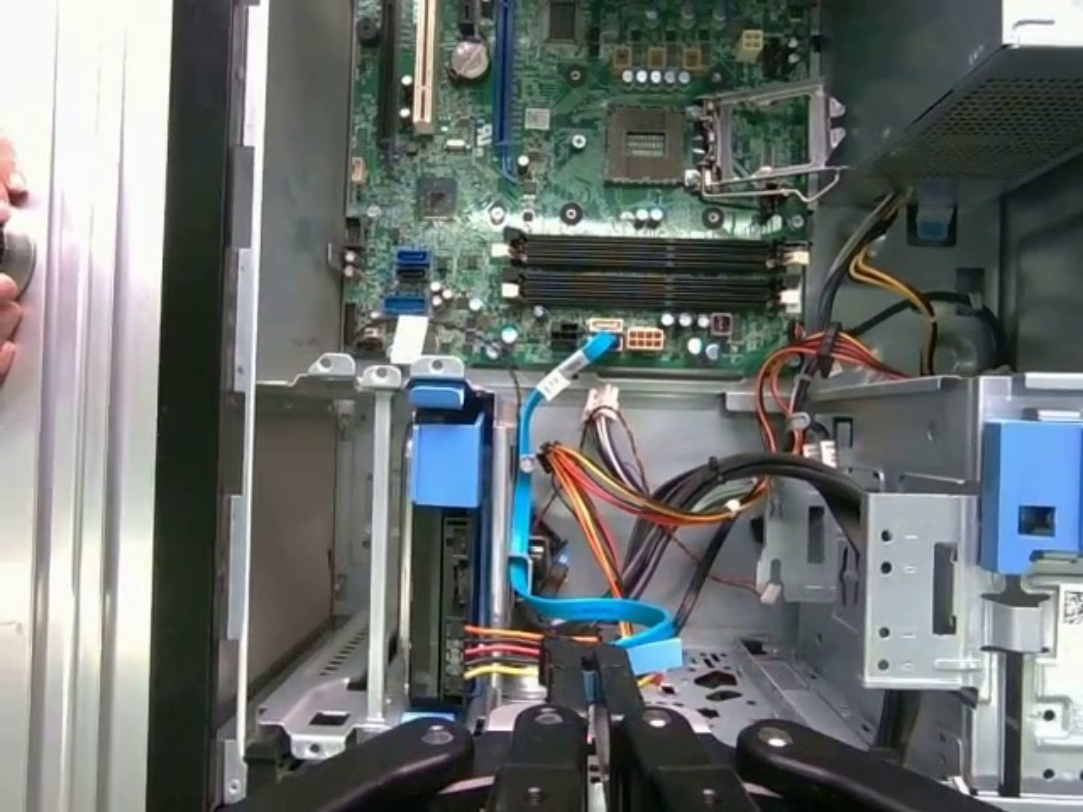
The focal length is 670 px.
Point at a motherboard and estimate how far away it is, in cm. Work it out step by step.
Position in the image: (577, 168)
Edge pixels: (350, 174), (815, 189)
Apparent size = sqrt((815 - 350)^2 + (189 - 174)^2) = 465 px
Real size: about 24.3 cm
Depth = focal length * real size / apparent size = 670 * 24.3 / 465 = 35.0 cm
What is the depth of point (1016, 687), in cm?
20.5
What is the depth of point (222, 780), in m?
0.20
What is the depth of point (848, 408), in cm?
29.8
